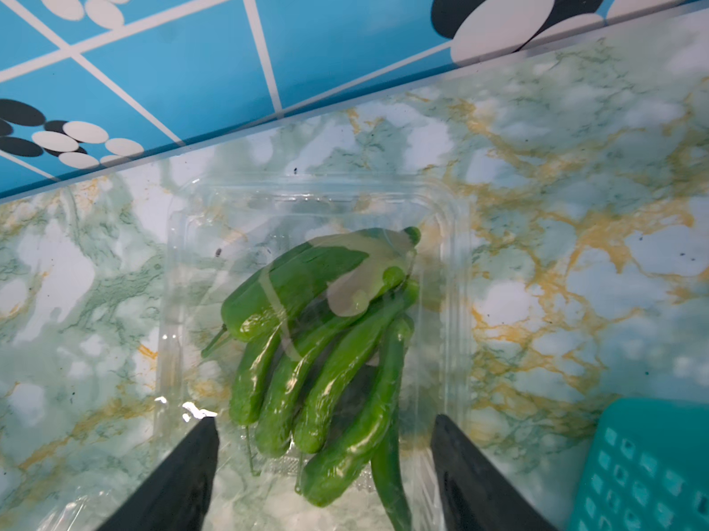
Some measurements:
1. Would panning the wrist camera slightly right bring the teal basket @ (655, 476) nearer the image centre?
yes
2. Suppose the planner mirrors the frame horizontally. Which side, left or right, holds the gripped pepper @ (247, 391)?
right
